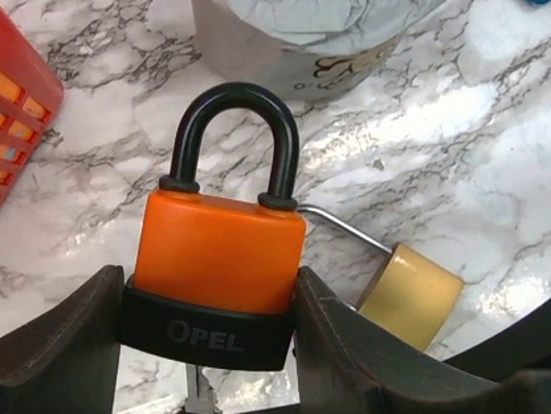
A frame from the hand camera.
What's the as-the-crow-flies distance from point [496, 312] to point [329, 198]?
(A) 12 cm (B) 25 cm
A
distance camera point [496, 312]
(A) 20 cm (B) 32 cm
B
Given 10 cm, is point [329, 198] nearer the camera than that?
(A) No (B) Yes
A
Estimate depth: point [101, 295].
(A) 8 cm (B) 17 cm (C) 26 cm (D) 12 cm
D
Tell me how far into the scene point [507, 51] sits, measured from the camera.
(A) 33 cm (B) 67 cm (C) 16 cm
A
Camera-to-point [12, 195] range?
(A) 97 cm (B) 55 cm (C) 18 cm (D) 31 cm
D
